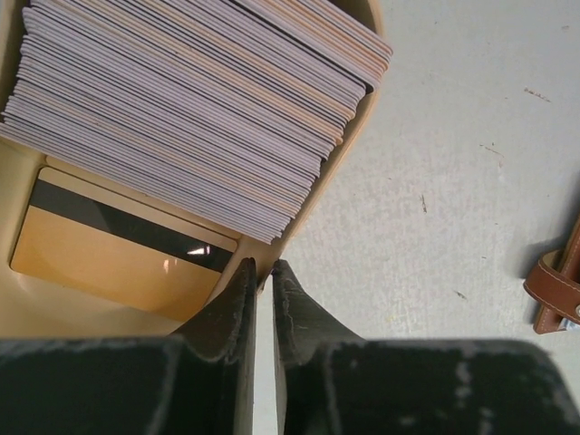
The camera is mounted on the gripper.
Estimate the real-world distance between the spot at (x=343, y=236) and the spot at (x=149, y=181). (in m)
0.109m.
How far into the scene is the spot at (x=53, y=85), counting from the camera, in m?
0.097m.
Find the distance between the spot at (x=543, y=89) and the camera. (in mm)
176mm.
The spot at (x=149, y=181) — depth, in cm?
11.2cm.
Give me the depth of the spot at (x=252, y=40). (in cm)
9.8cm.
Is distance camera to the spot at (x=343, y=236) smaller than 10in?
Yes.
